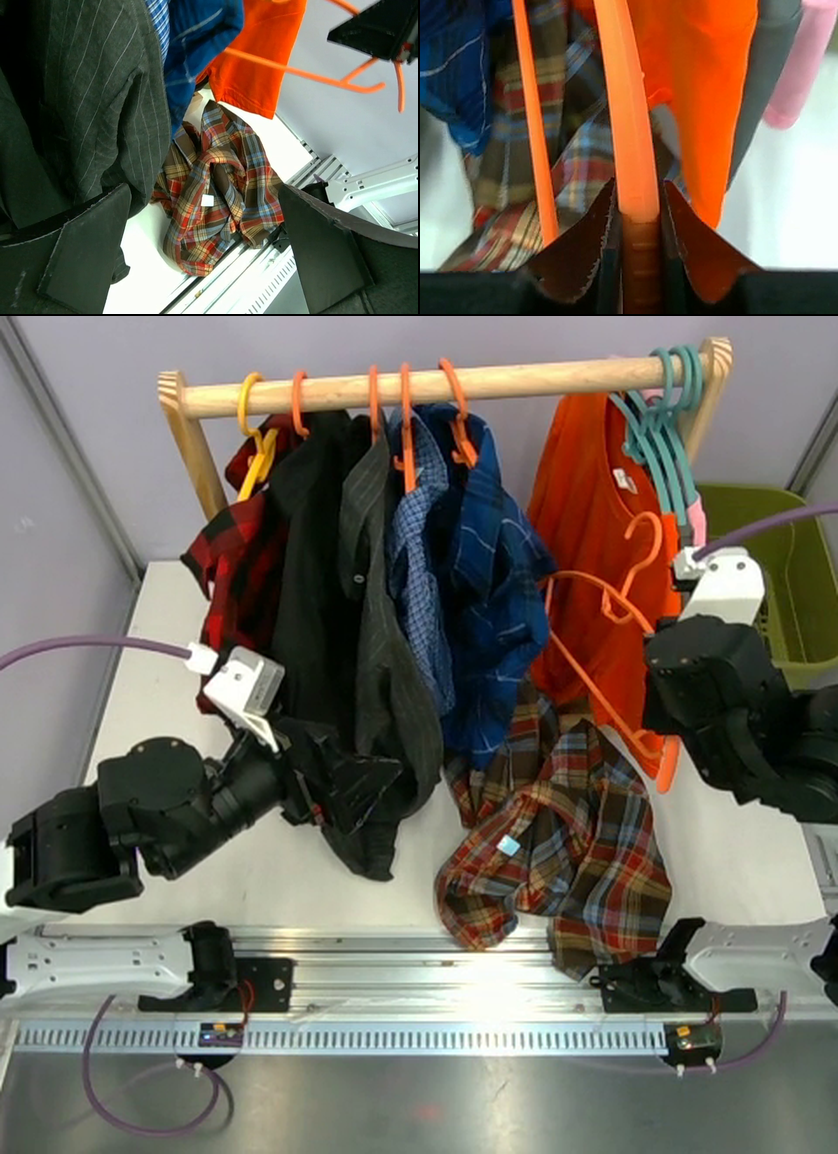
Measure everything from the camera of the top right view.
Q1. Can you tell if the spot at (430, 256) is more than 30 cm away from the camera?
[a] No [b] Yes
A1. [b]

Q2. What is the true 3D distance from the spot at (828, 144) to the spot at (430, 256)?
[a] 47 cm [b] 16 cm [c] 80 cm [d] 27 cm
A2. [a]

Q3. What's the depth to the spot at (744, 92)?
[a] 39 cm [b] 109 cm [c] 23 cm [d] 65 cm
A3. [c]

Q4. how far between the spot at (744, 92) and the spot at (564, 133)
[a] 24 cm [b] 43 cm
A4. [a]

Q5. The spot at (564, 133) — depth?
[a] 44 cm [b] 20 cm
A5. [a]

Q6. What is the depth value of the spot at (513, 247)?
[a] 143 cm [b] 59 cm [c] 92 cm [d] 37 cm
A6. [d]

